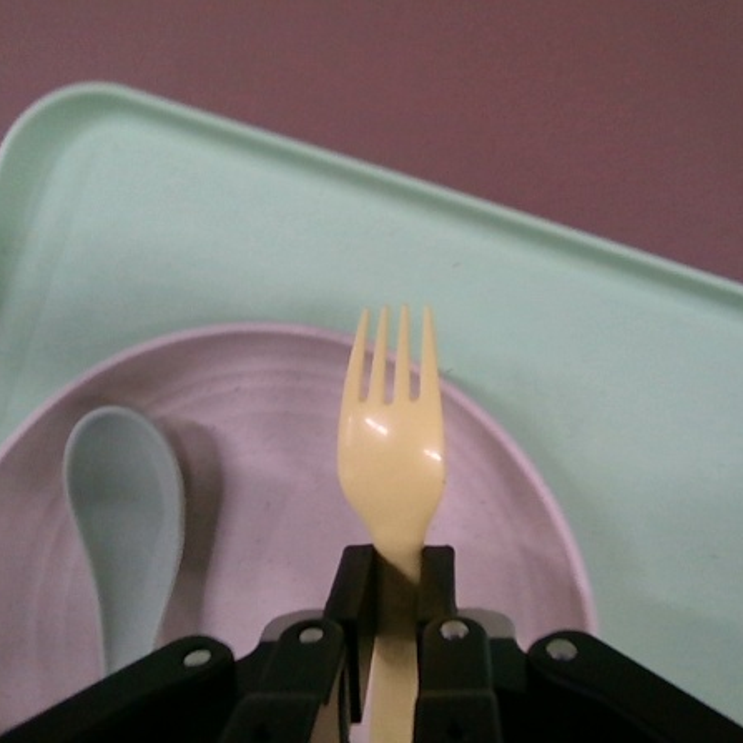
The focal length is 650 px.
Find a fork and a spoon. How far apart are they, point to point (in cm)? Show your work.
Fork: pixel (391, 431), depth ≈ 15.4 cm
Spoon: pixel (122, 467), depth ≈ 19.9 cm
Difference across the image ≈ 8.9 cm
Depth difference = 19.9 - 15.4 = 4.5 cm
Straight-line distance = sqrt(difference across the image^2 + depth difference^2) = sqrt(8.9^2 + 4.5^2) = 10.0 cm
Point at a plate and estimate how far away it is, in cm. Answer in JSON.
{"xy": [243, 398], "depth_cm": 20.8}
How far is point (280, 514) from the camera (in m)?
0.206
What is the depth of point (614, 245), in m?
0.208
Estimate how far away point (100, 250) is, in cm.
22.2
